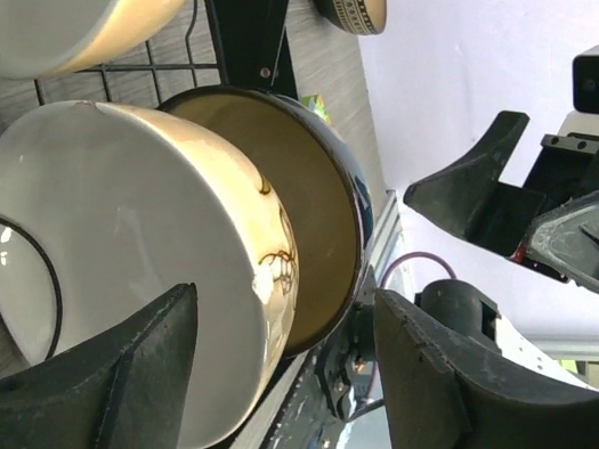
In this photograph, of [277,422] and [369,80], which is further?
[369,80]

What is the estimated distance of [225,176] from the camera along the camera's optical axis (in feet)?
0.436

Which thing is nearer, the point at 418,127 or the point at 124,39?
the point at 124,39

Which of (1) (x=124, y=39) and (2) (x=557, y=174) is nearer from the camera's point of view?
(1) (x=124, y=39)

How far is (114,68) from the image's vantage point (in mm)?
244

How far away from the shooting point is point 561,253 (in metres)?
0.256

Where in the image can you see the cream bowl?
(116, 245)

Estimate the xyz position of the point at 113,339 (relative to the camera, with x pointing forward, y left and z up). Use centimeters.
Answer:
(9.7, 3.7, -2.3)

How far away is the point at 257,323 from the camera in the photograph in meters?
0.129

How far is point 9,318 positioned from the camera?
0.596 ft

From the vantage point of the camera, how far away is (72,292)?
0.616ft

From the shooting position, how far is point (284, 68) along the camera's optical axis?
0.968ft

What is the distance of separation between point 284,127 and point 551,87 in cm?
57.9

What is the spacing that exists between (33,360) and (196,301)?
0.284ft

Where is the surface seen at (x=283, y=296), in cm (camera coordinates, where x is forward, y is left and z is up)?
(14.0, 0.5, -2.1)

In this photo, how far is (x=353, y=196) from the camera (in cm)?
18.0

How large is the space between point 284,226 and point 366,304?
424 mm

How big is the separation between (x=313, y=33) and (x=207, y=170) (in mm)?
437

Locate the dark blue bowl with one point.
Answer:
[299, 211]
